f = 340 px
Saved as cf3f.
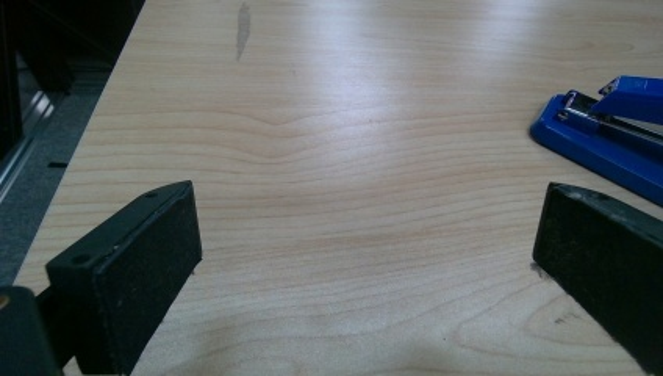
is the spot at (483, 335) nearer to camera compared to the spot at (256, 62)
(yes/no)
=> Yes.
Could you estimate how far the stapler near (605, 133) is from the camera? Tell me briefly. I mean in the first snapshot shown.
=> The stapler near (605, 133) is at a depth of 19.2 cm.
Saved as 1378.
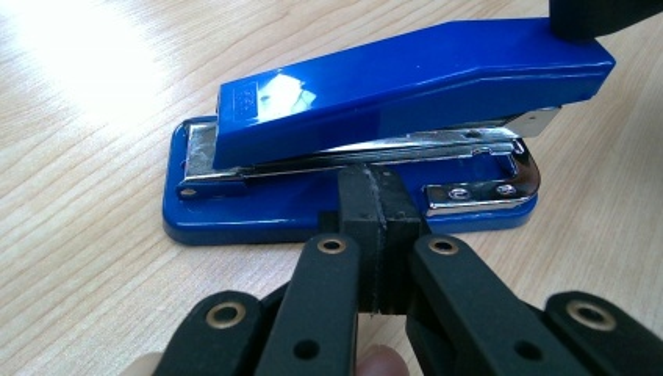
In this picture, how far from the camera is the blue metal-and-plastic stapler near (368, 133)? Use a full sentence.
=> From where the picture was taken, the blue metal-and-plastic stapler near (368, 133) is about 9.1 cm away.
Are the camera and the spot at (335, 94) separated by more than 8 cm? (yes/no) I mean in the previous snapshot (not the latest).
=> Yes.
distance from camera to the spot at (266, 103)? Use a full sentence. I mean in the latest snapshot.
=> The distance from the camera to the spot at (266, 103) is 9.5 cm.
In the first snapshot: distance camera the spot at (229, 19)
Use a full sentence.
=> The image puts the spot at (229, 19) at a depth of 25.2 cm.
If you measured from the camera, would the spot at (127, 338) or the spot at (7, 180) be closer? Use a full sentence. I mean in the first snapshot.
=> The spot at (127, 338) and the spot at (7, 180) differ in depth, and the closer of them is the spot at (127, 338).
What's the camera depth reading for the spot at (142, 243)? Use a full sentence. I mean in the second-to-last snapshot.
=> Relative to the camera, the spot at (142, 243) sits at a depth of 6.4 cm.
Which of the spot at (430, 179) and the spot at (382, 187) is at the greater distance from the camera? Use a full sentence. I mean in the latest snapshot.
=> Given the spot at (430, 179) and the spot at (382, 187), the farther one from the lens is the spot at (430, 179).
